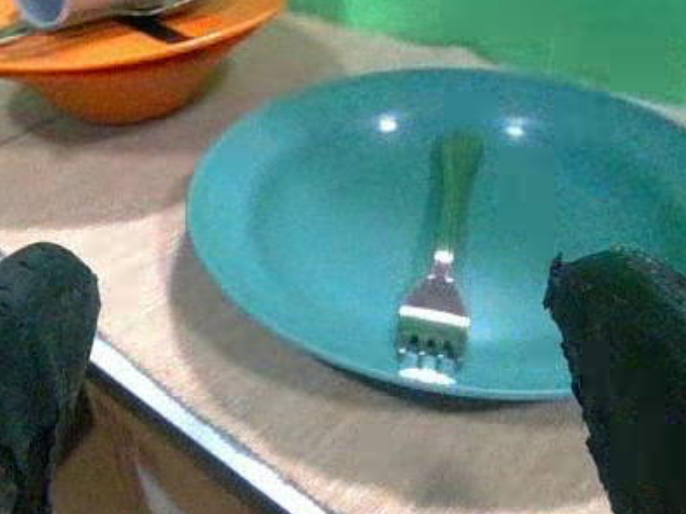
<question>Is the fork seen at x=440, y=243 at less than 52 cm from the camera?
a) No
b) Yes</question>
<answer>b</answer>
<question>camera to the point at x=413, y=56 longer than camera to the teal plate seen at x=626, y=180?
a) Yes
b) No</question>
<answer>a</answer>
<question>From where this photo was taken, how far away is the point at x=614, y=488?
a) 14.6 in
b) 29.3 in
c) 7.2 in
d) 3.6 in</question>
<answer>d</answer>
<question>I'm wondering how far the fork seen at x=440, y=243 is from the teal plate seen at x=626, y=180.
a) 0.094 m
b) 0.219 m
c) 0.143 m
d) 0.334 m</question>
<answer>a</answer>
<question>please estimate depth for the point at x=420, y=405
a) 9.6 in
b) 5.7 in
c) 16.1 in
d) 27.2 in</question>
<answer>a</answer>
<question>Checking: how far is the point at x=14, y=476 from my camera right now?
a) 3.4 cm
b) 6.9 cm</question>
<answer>b</answer>
